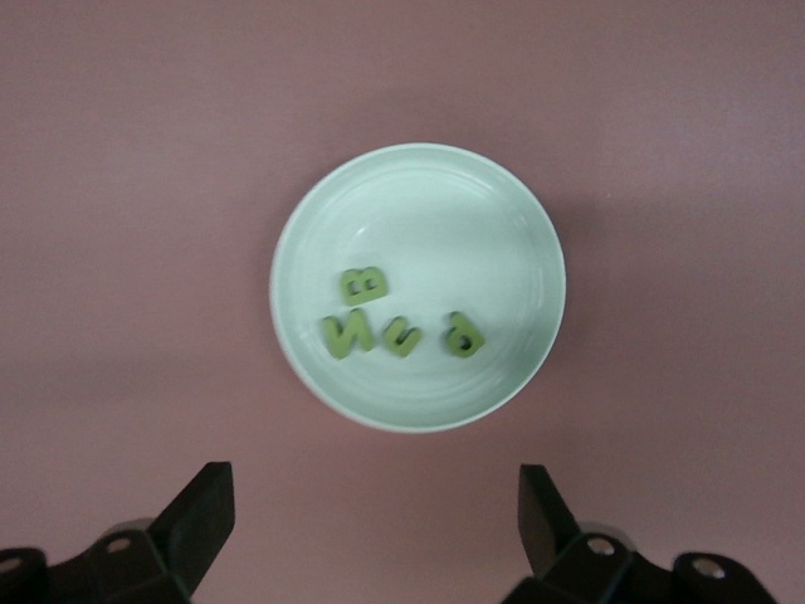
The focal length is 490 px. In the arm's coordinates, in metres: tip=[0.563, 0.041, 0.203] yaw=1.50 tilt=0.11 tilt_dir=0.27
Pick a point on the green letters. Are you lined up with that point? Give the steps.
Green letters: pixel (401, 324)
Where the gripper would land: (382, 342)
Gap right in the image: about 0.015 m
Gap up in the image: about 0.013 m
Image right, in the arm's axes = (cos(yaw), sin(yaw)) = (cos(1.50), sin(1.50)) = (0.071, 0.997)
Image up, in the arm's axes = (-sin(yaw), cos(yaw)) = (-0.997, 0.071)
Move = gap right * image right + gap up * image up = 0.015 * (0.071, 0.997) + 0.013 * (-0.997, 0.071) = (-0.012, 0.016) m
Goal = tip + move = (0.563, 0.041) + (-0.012, 0.016) = (0.551, 0.057) m
Distance to move = sqrt((-0.012)^2 + 0.016^2) = 0.02000 m
Lined up (within 0.02 m)? 0.02000 >= 0.02, so no
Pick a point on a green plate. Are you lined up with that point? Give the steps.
Green plate: pixel (503, 214)
Where the gripper would land: (382, 342)
Gap right in the image: about 0.088 m
Gap up in the image: about 0.090 m
Image right, in the arm's axes = (cos(yaw), sin(yaw)) = (cos(1.50), sin(1.50)) = (0.071, 0.997)
Image up, in the arm's axes = (-sin(yaw), cos(yaw)) = (-0.997, 0.071)
Move = gap right * image right + gap up * image up = 0.088 * (0.071, 0.997) + 0.090 * (-0.997, 0.071) = (-0.083, 0.094) m
Goal = tip + move = (0.563, 0.041) + (-0.083, 0.094) = (0.480, 0.135) m
Distance to move = sqrt((-0.083)^2 + 0.094^2) = 0.125 m
Lined up (within 0.02 m)? 0.125 >= 0.02, so no
